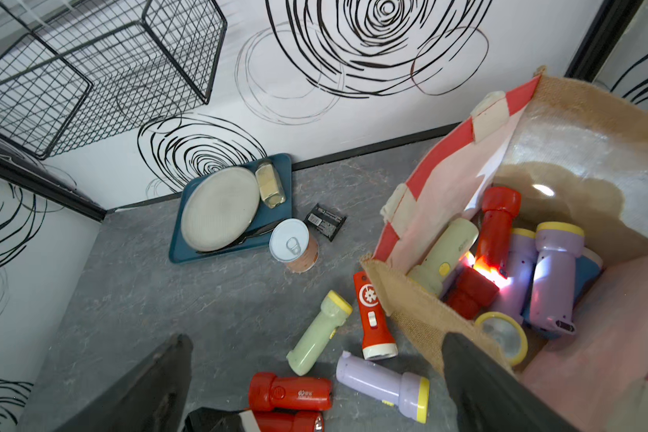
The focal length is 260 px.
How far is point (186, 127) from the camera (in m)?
0.57
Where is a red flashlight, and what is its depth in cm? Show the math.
Position in the image: (298, 394)
Edges: (249, 391), (331, 391)
Size in the image = 331 - 249 = 82 px
Physical size: about 12.1 cm
Distance from the camera = focal length * physical size / size in the image = 260 * 12.1 / 82 = 38.4 cm
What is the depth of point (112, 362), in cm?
52.4
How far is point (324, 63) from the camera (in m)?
0.45
